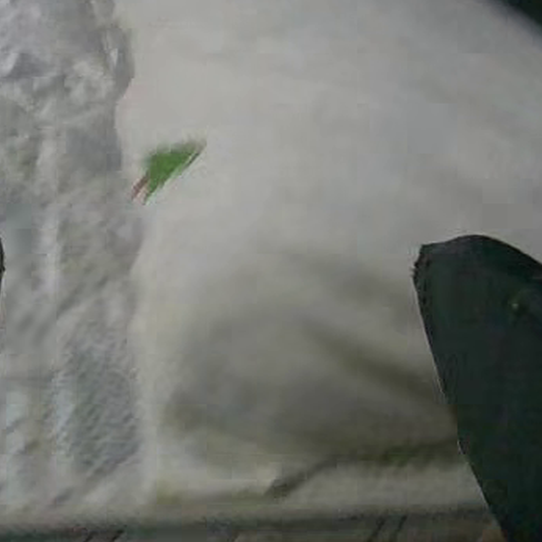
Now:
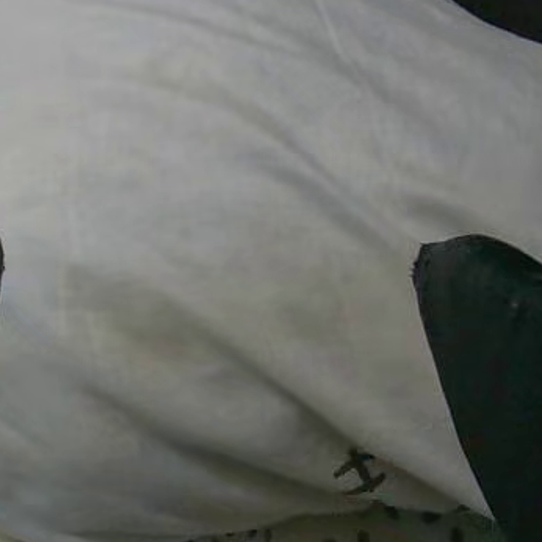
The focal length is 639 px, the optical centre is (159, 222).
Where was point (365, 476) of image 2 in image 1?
hidden
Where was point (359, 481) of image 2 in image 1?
hidden
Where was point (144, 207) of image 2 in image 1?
[330, 208]
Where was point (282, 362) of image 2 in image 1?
hidden
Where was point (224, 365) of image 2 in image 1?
[395, 311]
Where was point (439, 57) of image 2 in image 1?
[534, 89]
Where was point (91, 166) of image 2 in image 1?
[288, 183]
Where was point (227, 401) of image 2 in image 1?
[399, 337]
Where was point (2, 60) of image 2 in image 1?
[200, 114]
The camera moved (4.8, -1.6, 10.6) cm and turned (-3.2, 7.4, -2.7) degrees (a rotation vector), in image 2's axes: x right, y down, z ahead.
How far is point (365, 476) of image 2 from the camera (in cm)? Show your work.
Match in image 1: hidden, so can't triangulate
Depth by eye: about 21.7 cm
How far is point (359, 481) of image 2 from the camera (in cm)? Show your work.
Match in image 1: hidden, so can't triangulate
Depth by eye: about 21.8 cm
